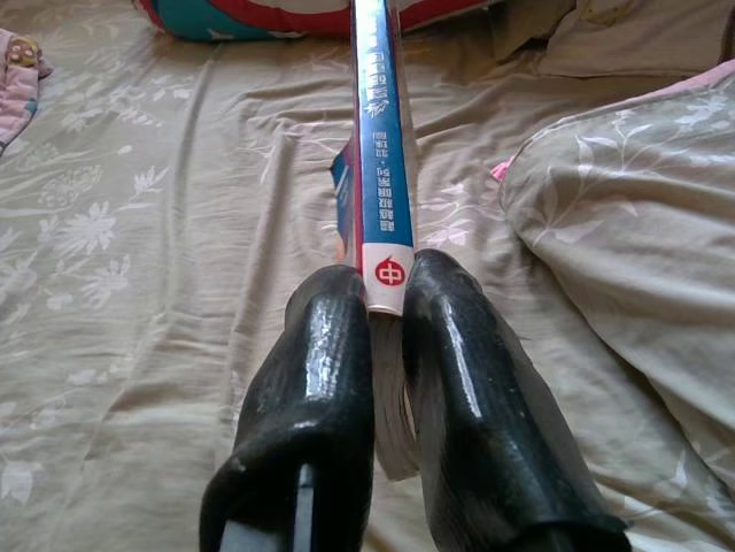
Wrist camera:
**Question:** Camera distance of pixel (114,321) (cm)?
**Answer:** approximately 46.7 cm

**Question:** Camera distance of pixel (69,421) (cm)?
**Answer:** approximately 40.1 cm

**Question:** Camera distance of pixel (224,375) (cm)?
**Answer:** approximately 40.2 cm

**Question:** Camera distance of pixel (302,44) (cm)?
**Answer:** approximately 77.7 cm

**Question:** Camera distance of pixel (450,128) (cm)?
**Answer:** approximately 58.4 cm

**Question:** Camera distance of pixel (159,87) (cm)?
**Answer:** approximately 77.2 cm

